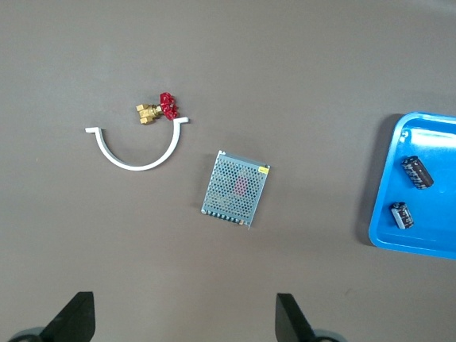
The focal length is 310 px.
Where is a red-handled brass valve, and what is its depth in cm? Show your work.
Position in the image: (167, 107)
Edge pixels: (139, 114), (174, 104)
Apparent size = sqrt((174 - 139)^2 + (114 - 104)^2) = 36 px
Physical size: about 7.0 cm
Distance from the camera = focal length * physical size / apparent size = 310 * 7.0 / 36 = 60.3 cm
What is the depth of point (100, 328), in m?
0.685
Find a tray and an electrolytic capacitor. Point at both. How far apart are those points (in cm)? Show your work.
Tray: at (425, 135), depth: about 58.3 cm
Electrolytic capacitor: at (412, 166), depth: about 56.8 cm
Difference across the image: about 7.0 cm
Depth difference = 58.3 - 56.8 = 1.5 cm
Straight-line distance = sqrt(difference across the image^2 + depth difference^2) = sqrt(7.0^2 + 1.5^2) = 7.2 cm
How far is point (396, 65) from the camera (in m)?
0.567
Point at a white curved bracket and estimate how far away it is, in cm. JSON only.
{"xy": [94, 130], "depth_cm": 58.8}
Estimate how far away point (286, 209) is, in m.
0.623
